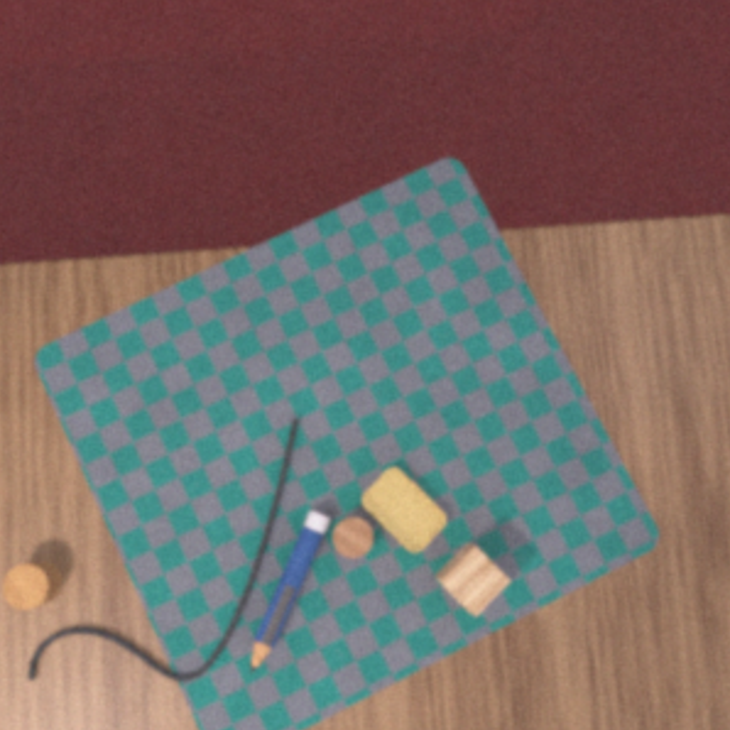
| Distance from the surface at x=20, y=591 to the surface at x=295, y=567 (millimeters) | 223 |
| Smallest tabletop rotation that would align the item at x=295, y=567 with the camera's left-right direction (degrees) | 67 |
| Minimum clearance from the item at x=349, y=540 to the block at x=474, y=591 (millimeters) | 62 |
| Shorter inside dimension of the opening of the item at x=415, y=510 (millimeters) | 39 |
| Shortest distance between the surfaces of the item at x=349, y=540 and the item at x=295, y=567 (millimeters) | 7 |
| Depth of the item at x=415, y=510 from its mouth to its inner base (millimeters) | 8 |
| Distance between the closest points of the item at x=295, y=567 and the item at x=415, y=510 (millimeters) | 31 |
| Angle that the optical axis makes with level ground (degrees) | 79 |
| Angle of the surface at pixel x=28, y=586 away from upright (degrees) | 90 |
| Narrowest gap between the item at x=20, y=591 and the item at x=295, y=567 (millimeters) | 171 |
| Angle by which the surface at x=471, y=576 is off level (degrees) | 1 |
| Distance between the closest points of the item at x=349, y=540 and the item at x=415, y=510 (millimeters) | 9 |
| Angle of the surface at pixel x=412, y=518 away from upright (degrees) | 90 |
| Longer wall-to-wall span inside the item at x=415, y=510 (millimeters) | 64 |
